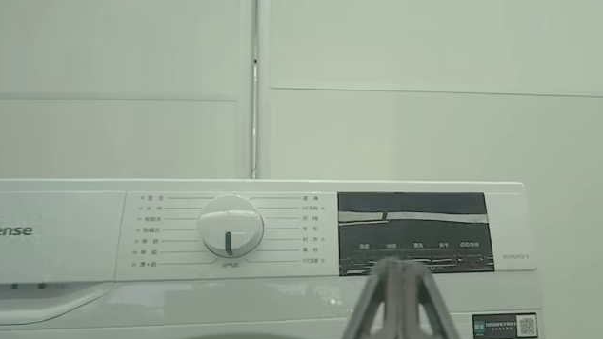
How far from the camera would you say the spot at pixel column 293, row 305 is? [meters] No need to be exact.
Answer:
0.36
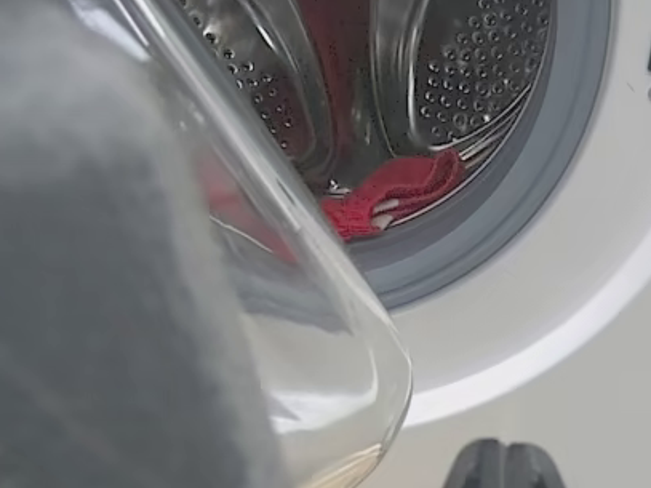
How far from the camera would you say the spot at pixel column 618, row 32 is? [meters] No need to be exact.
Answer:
0.37
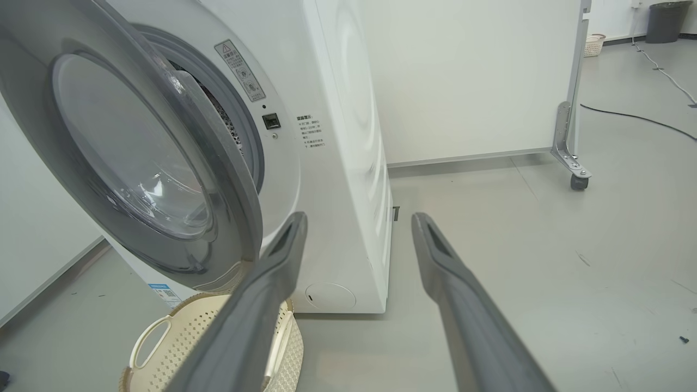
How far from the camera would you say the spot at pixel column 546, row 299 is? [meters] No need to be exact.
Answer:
0.53
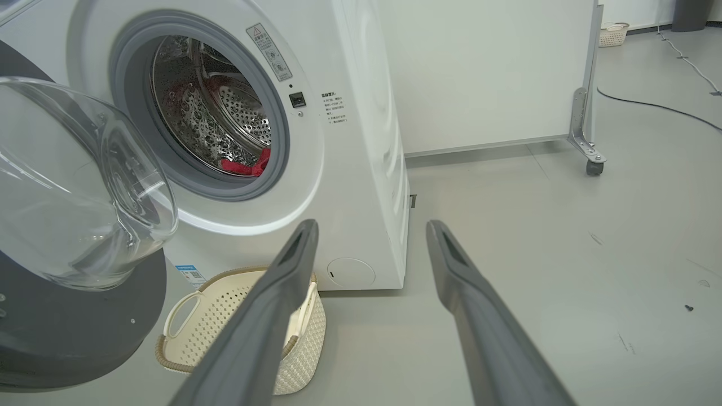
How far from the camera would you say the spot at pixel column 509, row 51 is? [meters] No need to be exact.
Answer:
0.78
